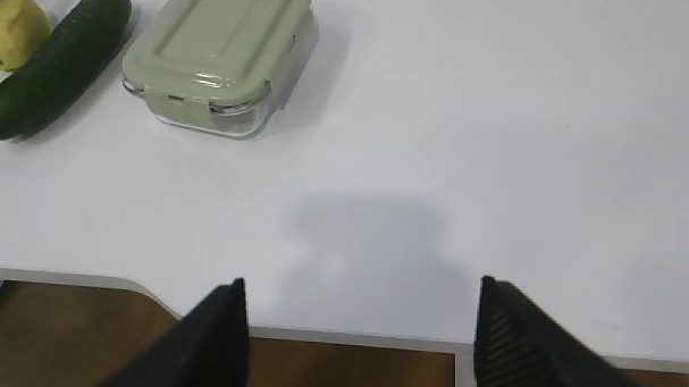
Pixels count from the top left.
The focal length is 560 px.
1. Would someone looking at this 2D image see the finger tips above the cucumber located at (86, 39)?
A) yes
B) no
B)
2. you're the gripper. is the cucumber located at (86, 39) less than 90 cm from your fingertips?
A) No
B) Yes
B)
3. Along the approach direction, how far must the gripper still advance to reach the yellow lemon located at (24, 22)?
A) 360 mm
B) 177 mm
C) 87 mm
A)
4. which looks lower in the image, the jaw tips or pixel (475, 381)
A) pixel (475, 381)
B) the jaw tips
A)
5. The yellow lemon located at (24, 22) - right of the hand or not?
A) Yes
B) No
B)
